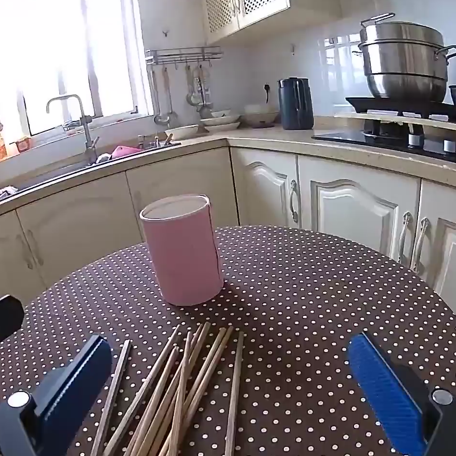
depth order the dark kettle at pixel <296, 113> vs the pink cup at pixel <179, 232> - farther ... The dark kettle.
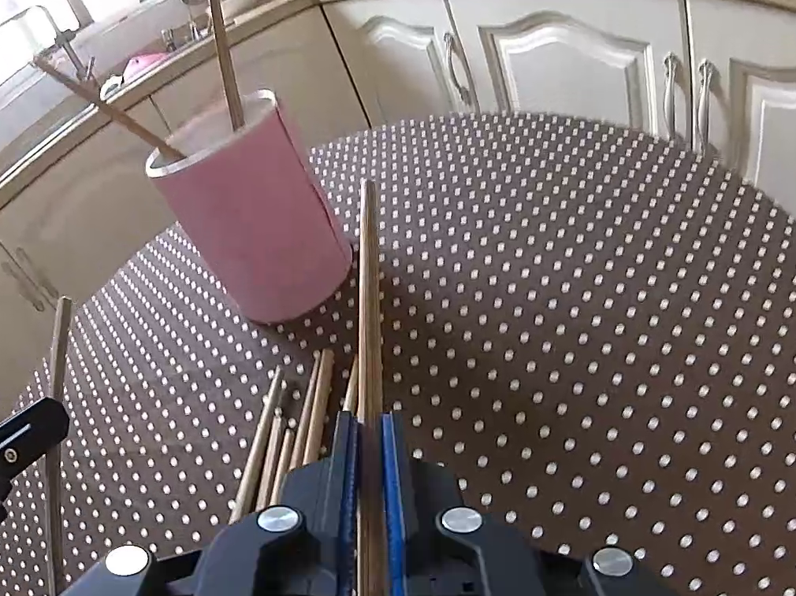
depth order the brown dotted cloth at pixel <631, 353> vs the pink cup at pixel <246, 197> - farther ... The pink cup.
